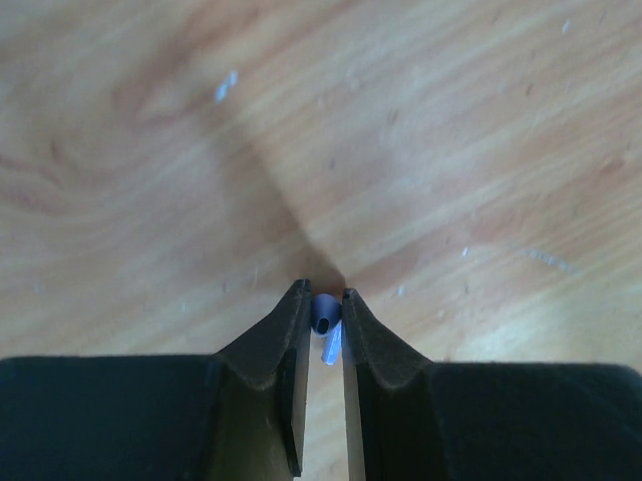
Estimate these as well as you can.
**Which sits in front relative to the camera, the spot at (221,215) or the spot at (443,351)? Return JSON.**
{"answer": "spot at (221,215)"}

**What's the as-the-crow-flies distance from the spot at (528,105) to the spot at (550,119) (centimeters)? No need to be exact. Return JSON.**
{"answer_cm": 1}

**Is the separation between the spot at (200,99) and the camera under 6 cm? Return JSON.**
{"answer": false}

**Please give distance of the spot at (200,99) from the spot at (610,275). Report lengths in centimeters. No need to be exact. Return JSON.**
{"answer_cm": 18}

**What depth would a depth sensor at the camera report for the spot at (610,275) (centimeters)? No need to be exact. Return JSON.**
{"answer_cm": 17}

